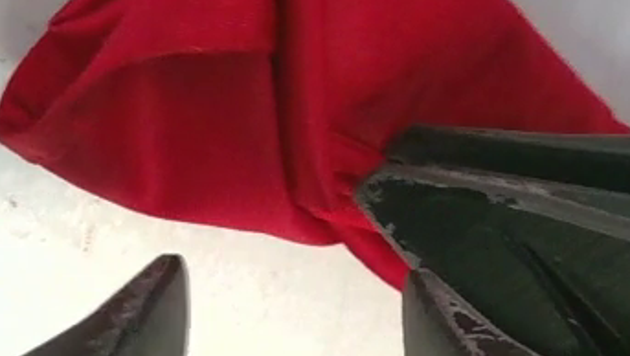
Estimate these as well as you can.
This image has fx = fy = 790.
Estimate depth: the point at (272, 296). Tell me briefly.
Its depth is about 212 millimetres.
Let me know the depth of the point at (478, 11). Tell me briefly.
195 millimetres or so.
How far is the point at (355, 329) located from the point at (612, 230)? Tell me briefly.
Close to 99 millimetres.
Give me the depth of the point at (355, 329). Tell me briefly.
238 millimetres, roughly.
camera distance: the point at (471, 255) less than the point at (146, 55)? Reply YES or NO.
NO
